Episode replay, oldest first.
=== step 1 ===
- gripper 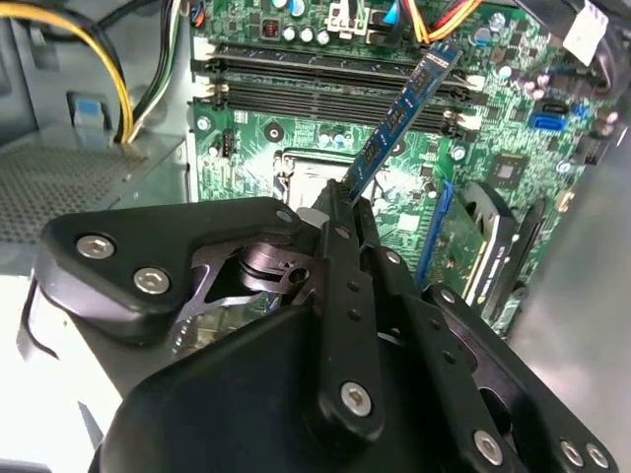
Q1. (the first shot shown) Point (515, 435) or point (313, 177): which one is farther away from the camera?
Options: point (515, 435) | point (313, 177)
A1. point (313, 177)

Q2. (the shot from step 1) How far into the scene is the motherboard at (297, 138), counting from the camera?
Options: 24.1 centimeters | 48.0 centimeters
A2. 24.1 centimeters

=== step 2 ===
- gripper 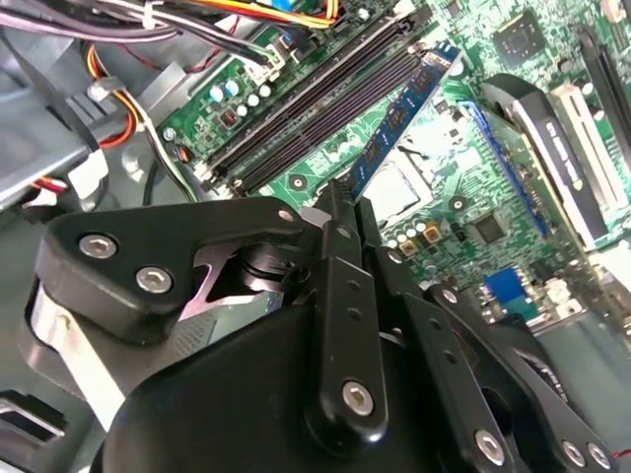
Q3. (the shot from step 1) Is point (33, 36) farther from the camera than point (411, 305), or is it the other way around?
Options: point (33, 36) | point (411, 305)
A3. point (33, 36)

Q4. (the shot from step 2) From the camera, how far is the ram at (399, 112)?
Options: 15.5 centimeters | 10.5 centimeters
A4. 15.5 centimeters

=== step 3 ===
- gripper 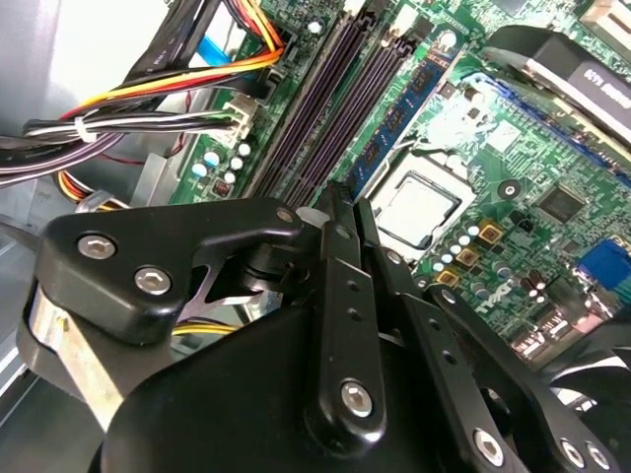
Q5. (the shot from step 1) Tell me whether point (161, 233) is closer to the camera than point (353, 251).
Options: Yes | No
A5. Yes

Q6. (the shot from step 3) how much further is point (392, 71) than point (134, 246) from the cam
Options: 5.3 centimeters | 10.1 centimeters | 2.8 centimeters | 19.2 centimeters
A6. 10.1 centimeters

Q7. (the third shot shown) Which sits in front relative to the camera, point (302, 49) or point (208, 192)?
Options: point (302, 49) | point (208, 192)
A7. point (302, 49)

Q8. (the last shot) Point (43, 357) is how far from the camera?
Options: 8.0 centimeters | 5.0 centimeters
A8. 8.0 centimeters

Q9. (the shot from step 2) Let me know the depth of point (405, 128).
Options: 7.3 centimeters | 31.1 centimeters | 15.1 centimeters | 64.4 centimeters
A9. 15.1 centimeters

